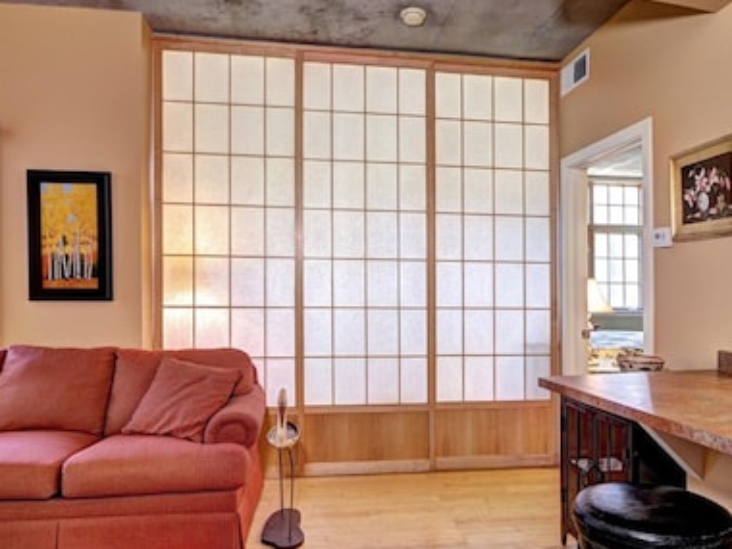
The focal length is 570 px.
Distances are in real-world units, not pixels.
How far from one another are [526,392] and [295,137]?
234cm

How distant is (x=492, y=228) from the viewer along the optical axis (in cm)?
391

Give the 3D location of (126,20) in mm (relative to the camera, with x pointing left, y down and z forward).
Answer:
(1393, -1495, 3451)

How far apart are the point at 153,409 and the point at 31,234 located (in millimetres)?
1366

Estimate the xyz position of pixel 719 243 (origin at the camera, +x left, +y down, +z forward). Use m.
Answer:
(-1.44, -0.12, 2.19)

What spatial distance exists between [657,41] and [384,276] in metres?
2.10

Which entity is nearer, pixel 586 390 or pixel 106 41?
pixel 586 390

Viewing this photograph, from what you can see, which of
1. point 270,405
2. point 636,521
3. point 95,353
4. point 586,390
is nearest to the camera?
point 636,521

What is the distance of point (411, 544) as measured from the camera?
2.70m

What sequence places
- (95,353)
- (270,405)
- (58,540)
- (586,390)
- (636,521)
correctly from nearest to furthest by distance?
1. (636,521)
2. (586,390)
3. (58,540)
4. (95,353)
5. (270,405)

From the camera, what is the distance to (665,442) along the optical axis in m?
1.88

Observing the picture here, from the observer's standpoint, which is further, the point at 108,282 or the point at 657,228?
the point at 108,282

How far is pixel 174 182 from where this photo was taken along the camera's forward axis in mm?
3724

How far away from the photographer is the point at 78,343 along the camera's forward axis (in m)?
3.46

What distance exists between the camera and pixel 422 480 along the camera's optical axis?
141 inches

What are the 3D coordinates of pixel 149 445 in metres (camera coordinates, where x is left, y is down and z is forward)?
(0.96, 0.77, 2.64)

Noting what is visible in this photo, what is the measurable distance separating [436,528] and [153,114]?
116 inches

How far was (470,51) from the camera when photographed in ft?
12.3

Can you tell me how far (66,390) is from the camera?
3021 millimetres

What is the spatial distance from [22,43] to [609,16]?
3.38 meters

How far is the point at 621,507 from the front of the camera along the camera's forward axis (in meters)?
1.43

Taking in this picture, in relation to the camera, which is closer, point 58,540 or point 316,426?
point 58,540

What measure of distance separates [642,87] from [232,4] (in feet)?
7.47
